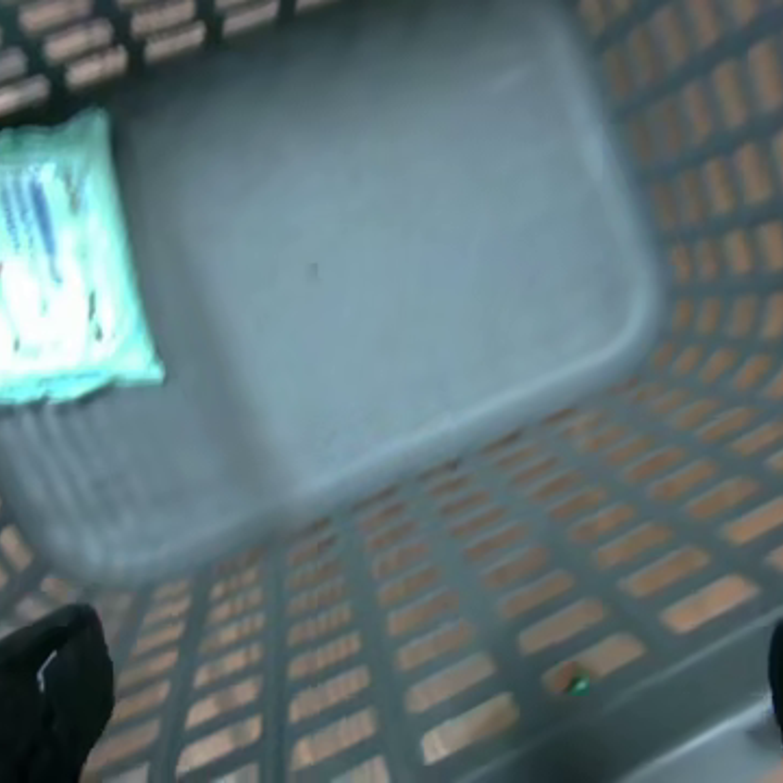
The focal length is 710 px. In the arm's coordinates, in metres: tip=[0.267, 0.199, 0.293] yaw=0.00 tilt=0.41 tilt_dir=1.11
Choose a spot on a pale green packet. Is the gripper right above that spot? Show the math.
Pale green packet: at (22, 188)
Spot straight below the gripper: (347, 409)
Gap right in the picture ~ -0.149 m
Gap up in the picture ~ 0.105 m
Picture right, in the arm's axes = (cos(yaw), sin(yaw)) = (cos(0.00), sin(0.00)) = (1.000, 0.000)
Picture up, in the arm's axes = (-sin(yaw), cos(yaw)) = (0.000, 1.000)
Move = gap right * picture right + gap up * picture up = -0.149 * (1.000, 0.000) + 0.105 * (0.000, 1.000) = (-0.149, 0.105) m
New position = tip + move = (0.267, 0.199) + (-0.149, 0.105) = (0.118, 0.304) m
Length of the move = sqrt((-0.149)**2 + 0.105**2) = 0.182 m
Lined up (within 0.02 m)? 0.182 >= 0.02, so no
